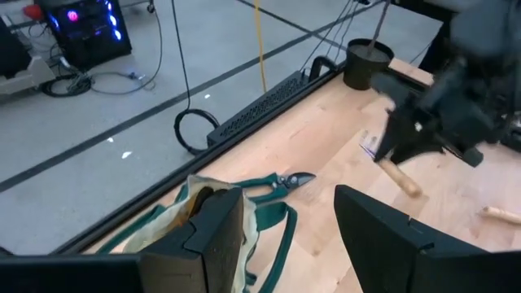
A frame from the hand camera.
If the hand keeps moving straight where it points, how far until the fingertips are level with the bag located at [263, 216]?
About 15.8 centimetres.
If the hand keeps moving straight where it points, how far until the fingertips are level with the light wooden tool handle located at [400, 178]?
About 22.5 centimetres.
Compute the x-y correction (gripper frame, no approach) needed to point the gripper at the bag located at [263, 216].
You'd move 1.0 centimetres to the left and 11.7 centimetres down.
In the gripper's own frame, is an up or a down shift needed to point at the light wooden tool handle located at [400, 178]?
Shift down.
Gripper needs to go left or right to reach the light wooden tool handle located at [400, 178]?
Hmm, right.
